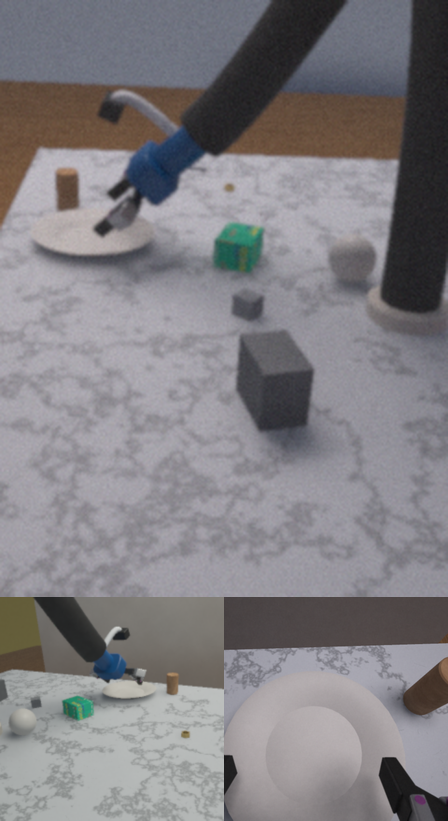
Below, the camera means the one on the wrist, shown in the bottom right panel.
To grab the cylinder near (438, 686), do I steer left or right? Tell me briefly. Right!
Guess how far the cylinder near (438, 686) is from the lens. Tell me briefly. 13.2 cm.
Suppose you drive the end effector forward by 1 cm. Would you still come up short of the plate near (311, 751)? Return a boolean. True
